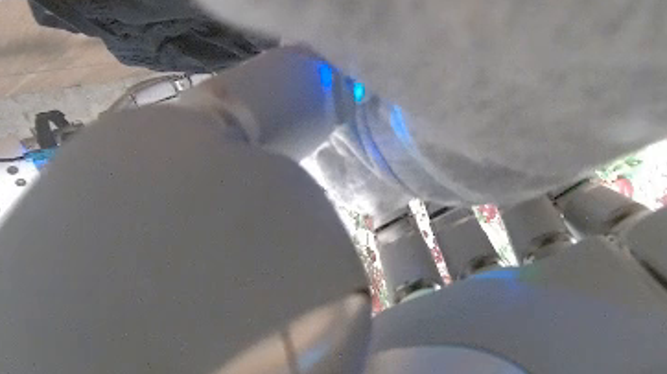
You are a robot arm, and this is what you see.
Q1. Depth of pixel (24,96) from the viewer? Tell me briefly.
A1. The z-distance from the camera to pixel (24,96) is 856 millimeters.

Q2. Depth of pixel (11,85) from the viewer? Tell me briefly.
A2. The z-distance from the camera to pixel (11,85) is 737 millimeters.

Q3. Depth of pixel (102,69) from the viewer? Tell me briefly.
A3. The z-distance from the camera to pixel (102,69) is 789 millimeters.

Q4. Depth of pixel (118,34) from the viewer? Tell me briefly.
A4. The z-distance from the camera to pixel (118,34) is 400 millimeters.

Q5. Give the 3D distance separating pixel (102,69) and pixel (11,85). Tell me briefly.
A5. The Euclidean distance from pixel (102,69) to pixel (11,85) measures 112 millimeters.

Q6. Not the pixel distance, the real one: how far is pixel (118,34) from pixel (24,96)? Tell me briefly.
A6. The segment joining pixel (118,34) and pixel (24,96) has a length of 568 millimeters.

